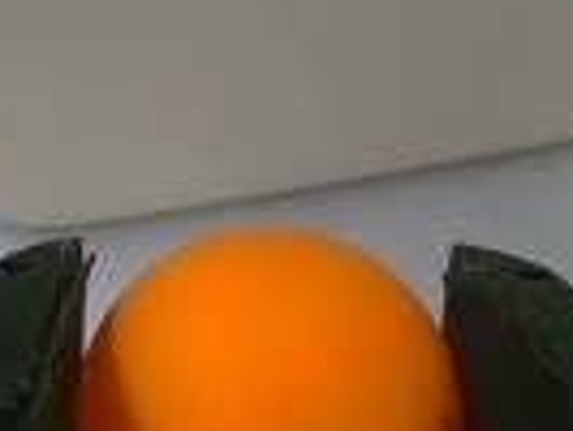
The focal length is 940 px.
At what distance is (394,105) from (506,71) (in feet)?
0.099

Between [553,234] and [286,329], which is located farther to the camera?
[553,234]

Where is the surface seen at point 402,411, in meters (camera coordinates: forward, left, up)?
(0.073, -0.009, -0.015)

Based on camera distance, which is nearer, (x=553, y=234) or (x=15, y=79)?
(x=15, y=79)

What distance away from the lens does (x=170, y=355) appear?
0.072 m

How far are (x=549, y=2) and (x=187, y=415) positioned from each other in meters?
0.195

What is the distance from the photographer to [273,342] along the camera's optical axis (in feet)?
0.231

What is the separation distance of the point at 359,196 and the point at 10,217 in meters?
0.107

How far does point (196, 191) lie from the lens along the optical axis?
269mm

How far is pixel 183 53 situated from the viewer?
0.718 ft

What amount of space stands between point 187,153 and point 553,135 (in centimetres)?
11.4

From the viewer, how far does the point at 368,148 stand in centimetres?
27.3

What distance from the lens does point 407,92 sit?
0.255 m

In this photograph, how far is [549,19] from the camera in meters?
0.243

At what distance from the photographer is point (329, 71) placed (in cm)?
23.9

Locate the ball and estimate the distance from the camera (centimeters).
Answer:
(264, 420), 6.7 centimeters

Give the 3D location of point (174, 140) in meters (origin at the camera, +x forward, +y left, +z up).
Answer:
(0.247, 0.030, 0.020)
